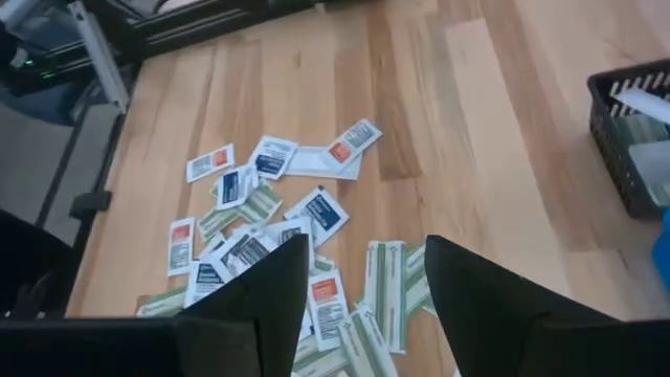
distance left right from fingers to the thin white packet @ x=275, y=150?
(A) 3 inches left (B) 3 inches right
A

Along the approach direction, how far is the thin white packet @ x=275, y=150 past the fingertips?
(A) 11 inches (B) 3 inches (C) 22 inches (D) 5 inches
A

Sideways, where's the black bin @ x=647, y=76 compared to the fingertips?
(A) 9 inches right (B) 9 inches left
A

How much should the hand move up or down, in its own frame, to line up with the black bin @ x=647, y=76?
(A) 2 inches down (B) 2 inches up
B

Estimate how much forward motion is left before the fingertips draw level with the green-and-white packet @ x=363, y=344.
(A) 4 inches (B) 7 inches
A

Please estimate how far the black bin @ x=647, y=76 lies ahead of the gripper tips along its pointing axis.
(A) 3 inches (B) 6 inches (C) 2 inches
B

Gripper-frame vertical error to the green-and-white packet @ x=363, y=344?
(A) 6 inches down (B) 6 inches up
A

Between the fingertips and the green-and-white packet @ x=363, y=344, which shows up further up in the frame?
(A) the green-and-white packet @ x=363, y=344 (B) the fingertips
B

